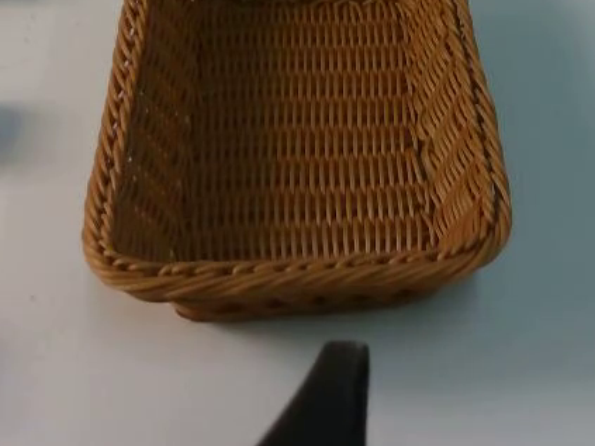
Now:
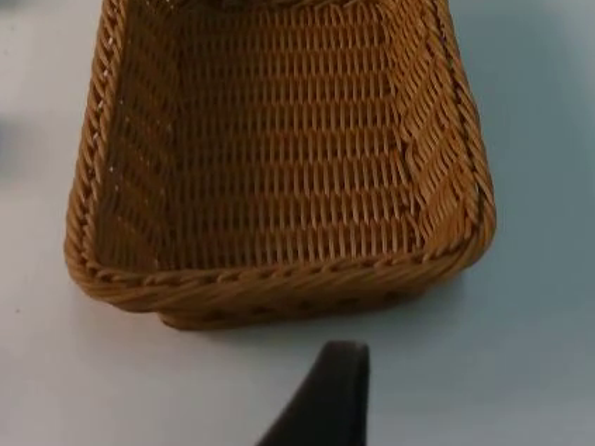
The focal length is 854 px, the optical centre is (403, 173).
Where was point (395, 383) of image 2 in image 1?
[407, 380]
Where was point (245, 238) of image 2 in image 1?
[260, 232]
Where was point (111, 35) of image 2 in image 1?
[133, 26]
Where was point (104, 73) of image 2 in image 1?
[125, 64]
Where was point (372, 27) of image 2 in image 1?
[390, 25]
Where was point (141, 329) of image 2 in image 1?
[155, 319]
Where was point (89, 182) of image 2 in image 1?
[108, 171]
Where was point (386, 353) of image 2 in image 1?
[397, 350]
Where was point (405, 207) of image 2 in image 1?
[420, 205]
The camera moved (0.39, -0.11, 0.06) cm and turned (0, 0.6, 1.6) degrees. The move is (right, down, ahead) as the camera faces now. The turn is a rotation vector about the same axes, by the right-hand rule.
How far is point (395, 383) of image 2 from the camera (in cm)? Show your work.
Match in image 1: (407, 380)
Lens distortion: small
Corrected for the turn = (407, 380) rotated by (0, -0.6, -1.6) degrees = (404, 380)
Parallax in x = 404 - 395 = 9 px, too small to triangulate
Depth ≈ 41.6 cm
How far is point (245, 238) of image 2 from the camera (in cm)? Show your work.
Match in image 1: (260, 232)
Lens distortion: small
Corrected for the turn = (260, 232) rotated by (0, -0.6, -1.6) degrees = (252, 236)
Parallax in x = 252 - 245 = 7 px, too small to triangulate
Depth ≈ 46.0 cm
